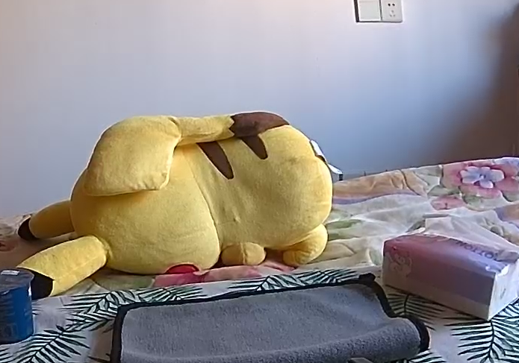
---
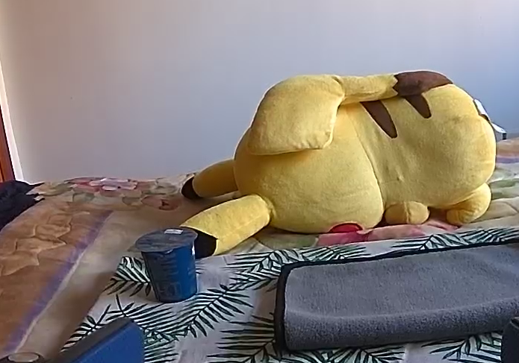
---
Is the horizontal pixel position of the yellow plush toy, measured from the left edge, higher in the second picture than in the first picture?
Yes

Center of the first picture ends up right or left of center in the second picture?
Right

